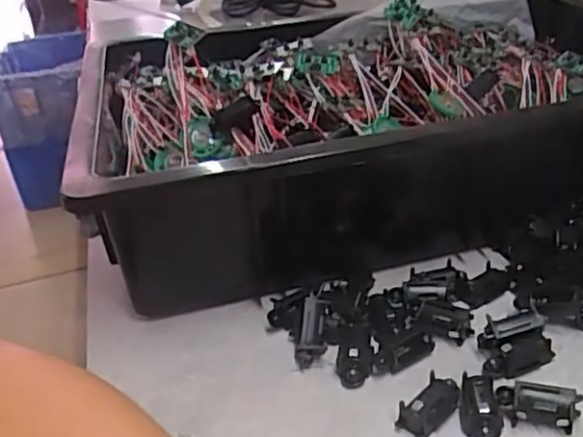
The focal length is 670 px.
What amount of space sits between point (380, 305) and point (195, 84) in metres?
0.230

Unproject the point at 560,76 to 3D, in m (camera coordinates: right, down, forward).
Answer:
(0.214, -0.114, 0.520)

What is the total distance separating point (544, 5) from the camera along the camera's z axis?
0.639 m

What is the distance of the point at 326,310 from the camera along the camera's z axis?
1.150ft

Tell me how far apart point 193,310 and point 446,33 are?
348 millimetres

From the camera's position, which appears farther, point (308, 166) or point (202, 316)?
point (202, 316)

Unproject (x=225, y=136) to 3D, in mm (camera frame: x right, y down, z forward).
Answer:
(-43, -54, 451)

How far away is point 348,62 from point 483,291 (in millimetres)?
202

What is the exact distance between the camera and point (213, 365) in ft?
1.154

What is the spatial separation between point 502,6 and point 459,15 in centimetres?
5.4

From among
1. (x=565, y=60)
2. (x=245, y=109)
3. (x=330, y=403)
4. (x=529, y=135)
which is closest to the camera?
(x=330, y=403)

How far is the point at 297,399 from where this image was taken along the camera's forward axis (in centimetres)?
32.4

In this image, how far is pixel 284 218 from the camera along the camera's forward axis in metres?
0.416

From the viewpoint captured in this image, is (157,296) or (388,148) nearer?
(388,148)

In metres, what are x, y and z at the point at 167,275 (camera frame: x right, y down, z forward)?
(-0.070, 0.032, 0.390)

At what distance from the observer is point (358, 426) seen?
30.2 cm

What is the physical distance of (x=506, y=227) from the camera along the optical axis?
0.415 meters

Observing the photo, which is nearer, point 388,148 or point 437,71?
point 388,148

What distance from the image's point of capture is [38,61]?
2.670 metres

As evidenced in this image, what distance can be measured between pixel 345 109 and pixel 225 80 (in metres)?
0.096

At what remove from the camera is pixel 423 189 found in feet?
1.305

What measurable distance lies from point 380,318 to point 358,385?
0.044 metres

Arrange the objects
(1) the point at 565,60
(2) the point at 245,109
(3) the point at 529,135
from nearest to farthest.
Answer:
(3) the point at 529,135, (2) the point at 245,109, (1) the point at 565,60
